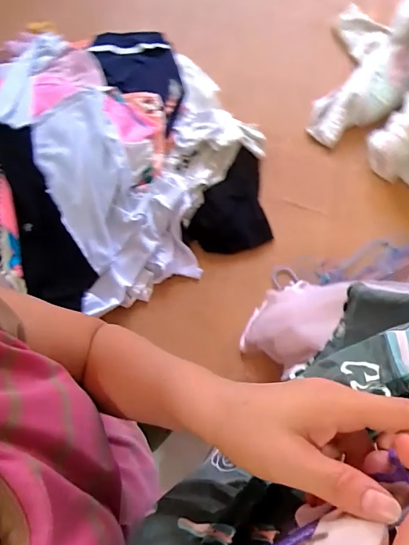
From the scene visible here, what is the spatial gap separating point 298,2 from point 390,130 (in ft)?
2.009

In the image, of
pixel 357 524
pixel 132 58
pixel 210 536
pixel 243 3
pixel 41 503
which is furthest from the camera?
pixel 243 3

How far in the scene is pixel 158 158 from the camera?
1045 mm

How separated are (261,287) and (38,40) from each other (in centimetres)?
95.2

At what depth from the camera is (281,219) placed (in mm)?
1060

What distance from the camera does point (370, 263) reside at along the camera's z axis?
1034 mm

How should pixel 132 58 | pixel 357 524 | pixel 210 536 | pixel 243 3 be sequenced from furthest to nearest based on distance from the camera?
pixel 243 3, pixel 132 58, pixel 210 536, pixel 357 524

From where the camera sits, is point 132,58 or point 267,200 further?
point 132,58

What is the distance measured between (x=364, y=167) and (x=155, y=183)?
0.543 m

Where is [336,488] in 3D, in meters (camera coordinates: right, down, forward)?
(0.070, 0.114, 0.216)

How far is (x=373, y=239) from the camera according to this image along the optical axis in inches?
41.16

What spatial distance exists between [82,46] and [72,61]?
0.204ft

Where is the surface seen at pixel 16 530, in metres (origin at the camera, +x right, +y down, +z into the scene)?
(-0.113, 0.155, 0.247)

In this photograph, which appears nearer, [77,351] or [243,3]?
[77,351]

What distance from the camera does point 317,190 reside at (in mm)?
1080

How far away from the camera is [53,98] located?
1083 mm

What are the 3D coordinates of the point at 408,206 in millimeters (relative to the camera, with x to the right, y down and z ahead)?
(518, -166, 1041)

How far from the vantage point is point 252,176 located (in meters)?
1.072

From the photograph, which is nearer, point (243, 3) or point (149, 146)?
point (149, 146)

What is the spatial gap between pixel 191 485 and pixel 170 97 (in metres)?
1.021

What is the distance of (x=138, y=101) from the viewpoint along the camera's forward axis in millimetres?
1086

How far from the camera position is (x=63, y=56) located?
117.2 centimetres

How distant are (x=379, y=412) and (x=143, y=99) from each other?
1053mm
